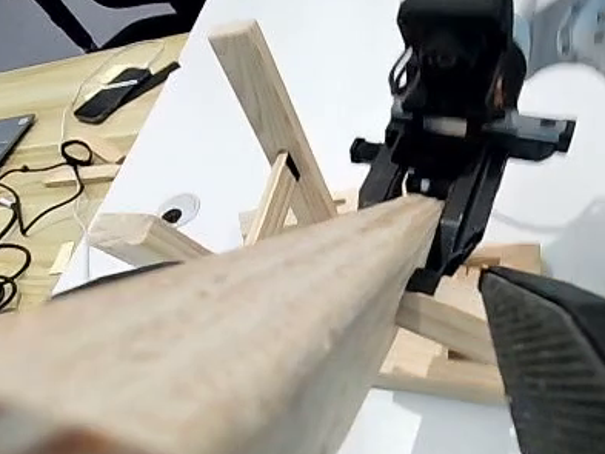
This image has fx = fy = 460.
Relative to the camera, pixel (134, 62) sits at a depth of 0.97 metres.
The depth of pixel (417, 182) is 0.26 metres.
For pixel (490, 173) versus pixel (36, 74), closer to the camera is pixel (490, 173).
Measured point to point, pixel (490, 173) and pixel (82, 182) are 0.65 metres apart.
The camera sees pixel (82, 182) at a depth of 0.73 metres.
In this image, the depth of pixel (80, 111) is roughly 0.87 metres.
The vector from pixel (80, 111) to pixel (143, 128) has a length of 0.17 metres.
